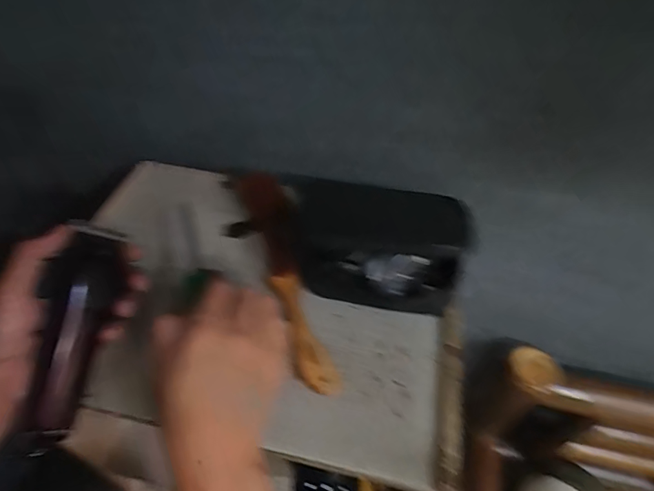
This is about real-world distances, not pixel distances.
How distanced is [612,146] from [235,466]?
48.9 centimetres

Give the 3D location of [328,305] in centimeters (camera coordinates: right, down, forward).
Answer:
(0.2, 5.9, 41.6)

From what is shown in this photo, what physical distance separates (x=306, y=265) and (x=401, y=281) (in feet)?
0.323

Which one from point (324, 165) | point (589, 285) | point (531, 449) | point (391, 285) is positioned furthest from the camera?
point (531, 449)

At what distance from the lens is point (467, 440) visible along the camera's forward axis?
2.544 ft

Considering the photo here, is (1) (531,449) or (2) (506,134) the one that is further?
(1) (531,449)

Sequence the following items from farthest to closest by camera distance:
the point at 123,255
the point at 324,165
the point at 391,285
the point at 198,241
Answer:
the point at 324,165, the point at 198,241, the point at 391,285, the point at 123,255

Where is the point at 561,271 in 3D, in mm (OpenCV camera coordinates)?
(335, 37, 600)

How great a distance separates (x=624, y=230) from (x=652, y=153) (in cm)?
11.7

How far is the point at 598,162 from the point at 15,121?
696 mm

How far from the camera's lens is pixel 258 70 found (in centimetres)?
48.8

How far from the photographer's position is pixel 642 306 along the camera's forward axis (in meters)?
0.610

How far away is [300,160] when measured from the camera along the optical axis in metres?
0.539

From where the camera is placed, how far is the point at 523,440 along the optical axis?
0.807 meters

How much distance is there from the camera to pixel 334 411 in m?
0.347

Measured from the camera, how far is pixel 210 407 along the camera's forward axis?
11.44 inches

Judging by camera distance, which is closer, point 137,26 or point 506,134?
point 137,26

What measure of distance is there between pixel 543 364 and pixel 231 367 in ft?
1.771

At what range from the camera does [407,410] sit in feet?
1.158

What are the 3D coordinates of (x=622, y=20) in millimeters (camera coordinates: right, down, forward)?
(270, -205, 383)

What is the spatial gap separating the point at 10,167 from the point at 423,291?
1.841 ft

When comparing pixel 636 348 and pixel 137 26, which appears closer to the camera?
pixel 137 26

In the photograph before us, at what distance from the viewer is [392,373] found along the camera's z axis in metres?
0.375
